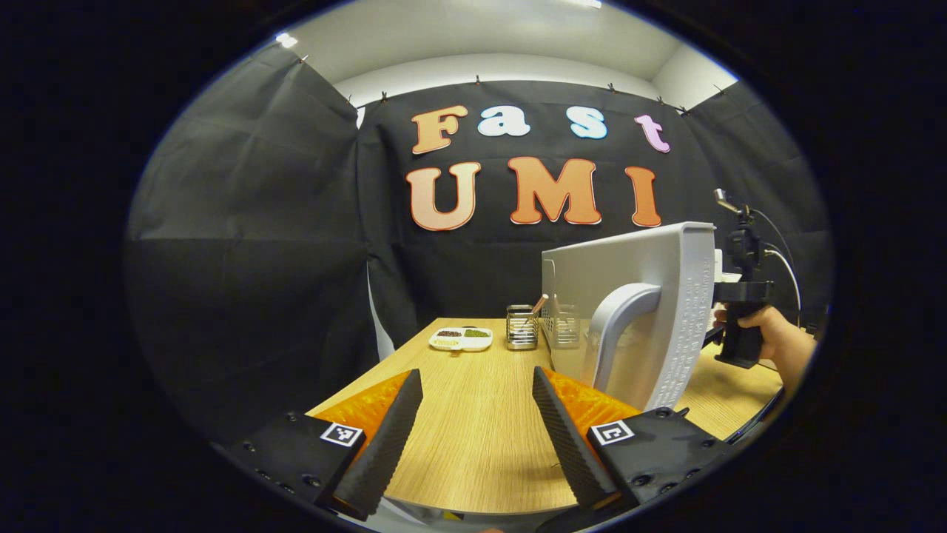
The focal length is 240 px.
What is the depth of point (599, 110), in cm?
77.8
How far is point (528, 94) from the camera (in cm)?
83.2
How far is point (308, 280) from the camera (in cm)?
62.1
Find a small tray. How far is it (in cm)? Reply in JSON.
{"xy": [459, 343], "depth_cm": 57.0}
